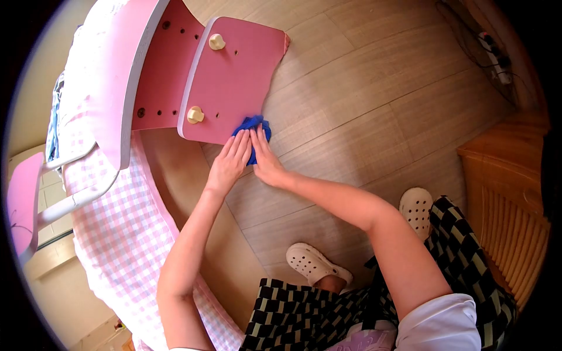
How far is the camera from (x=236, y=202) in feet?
2.012

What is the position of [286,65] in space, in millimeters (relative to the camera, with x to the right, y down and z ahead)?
(14, -307, 434)

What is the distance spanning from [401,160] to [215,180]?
0.448m

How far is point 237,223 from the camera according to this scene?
62.8 cm

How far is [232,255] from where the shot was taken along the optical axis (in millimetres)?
546

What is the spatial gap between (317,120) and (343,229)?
0.312m

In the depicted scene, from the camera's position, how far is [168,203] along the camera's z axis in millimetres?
417

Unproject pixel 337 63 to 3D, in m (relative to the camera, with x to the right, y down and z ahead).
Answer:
(0.144, -0.292, 0.387)

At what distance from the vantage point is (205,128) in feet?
0.992

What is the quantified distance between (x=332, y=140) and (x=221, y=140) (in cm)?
27.1

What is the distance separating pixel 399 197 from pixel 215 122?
0.485 meters

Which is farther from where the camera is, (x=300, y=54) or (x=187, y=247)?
(x=300, y=54)

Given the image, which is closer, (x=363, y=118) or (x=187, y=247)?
(x=187, y=247)

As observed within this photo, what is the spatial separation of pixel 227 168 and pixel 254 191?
0.719 ft

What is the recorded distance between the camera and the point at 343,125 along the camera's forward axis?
0.429 meters

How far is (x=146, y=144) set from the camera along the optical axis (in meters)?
0.424

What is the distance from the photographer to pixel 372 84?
0.369 metres

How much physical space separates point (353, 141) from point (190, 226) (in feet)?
1.379

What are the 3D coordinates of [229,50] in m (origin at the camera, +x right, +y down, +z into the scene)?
(-0.093, -0.224, 0.256)

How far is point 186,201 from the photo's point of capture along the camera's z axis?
47.3 cm
